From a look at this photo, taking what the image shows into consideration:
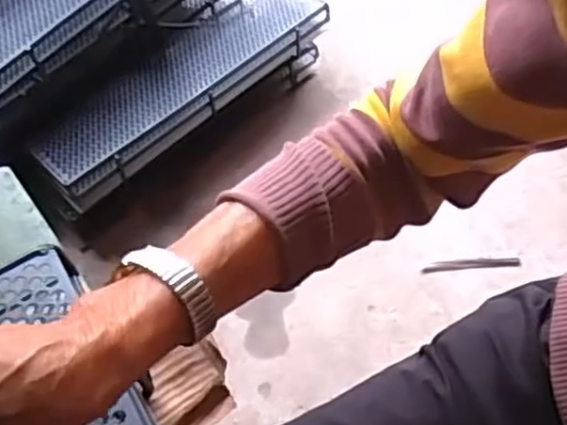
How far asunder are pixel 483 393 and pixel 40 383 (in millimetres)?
330

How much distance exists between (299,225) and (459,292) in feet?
2.83

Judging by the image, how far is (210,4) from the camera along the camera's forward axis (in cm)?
139.7

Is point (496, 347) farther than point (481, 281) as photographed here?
No

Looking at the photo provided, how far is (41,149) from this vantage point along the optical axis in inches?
46.41

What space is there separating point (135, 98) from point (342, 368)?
0.61 m

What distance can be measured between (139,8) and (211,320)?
1.04 meters

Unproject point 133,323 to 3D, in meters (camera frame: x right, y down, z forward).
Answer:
(-0.069, 0.051, 0.312)

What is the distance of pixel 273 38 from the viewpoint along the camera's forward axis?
1.39 meters

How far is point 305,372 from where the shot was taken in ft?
3.61

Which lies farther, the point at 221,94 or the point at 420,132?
the point at 221,94

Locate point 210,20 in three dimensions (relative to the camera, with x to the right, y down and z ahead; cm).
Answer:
(-14.6, -38.3, 138.4)

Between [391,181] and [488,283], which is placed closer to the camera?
[391,181]

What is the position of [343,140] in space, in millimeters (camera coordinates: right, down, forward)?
(34, -40, 386)

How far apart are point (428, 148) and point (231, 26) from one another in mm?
1086

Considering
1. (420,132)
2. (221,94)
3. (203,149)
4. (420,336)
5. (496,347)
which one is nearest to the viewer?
(420,132)

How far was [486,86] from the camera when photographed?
12.30 inches

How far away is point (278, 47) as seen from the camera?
4.439 feet

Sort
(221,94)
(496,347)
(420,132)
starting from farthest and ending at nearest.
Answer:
(221,94)
(496,347)
(420,132)

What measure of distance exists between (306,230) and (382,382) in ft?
0.76

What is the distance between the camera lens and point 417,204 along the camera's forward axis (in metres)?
0.41

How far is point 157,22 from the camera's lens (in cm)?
130.9

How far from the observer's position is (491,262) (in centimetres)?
117.4
